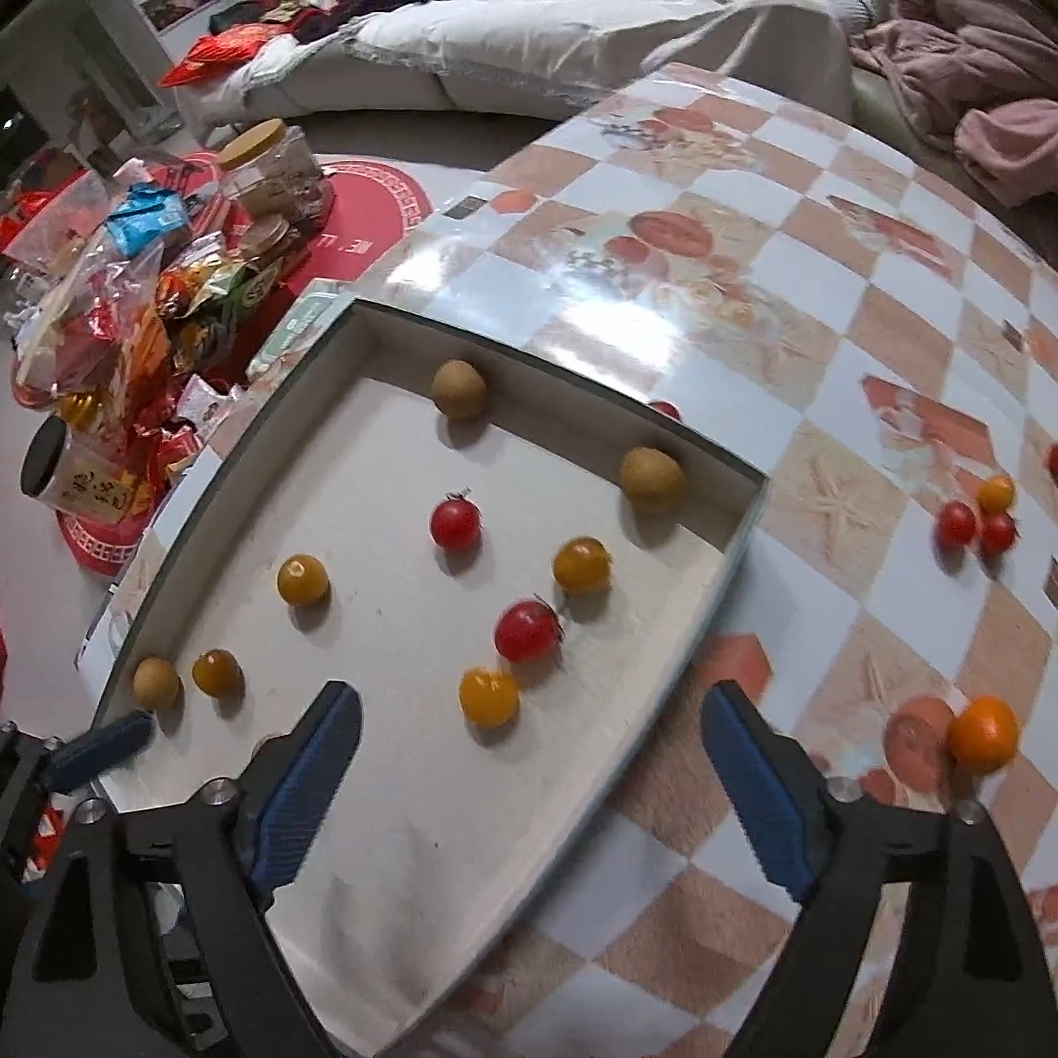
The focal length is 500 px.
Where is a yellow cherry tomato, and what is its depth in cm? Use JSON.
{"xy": [490, 696], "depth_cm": 17.0}
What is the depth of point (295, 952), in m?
0.160
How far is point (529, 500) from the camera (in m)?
0.207
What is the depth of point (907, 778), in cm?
15.6
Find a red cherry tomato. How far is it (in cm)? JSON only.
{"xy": [526, 633], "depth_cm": 17.5}
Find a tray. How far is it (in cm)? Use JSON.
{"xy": [444, 824], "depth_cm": 17.4}
